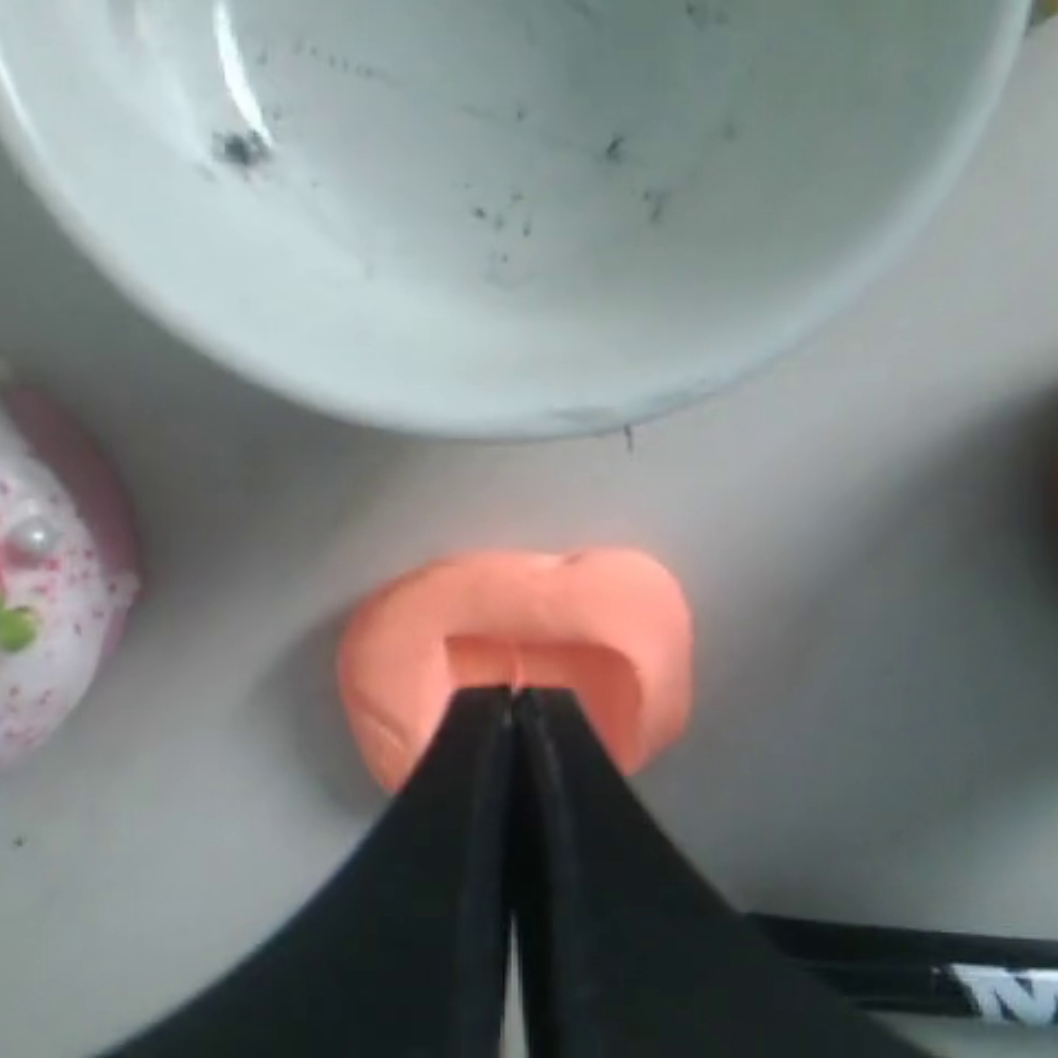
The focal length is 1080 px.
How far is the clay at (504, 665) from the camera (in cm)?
18.7
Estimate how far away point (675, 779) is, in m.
0.200
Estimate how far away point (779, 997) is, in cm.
6.5
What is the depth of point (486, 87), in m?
0.172
